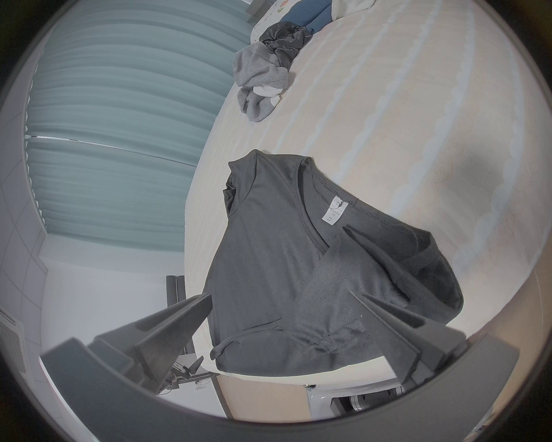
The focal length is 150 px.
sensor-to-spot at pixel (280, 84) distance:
26 cm.
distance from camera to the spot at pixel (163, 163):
136 cm.
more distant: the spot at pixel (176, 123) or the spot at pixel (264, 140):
The spot at pixel (176, 123).
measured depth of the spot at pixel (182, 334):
6 cm.
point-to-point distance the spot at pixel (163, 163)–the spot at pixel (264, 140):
169 cm.
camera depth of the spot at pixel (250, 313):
27 cm.
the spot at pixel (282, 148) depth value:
26 cm.
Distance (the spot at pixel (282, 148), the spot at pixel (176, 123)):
157 cm.
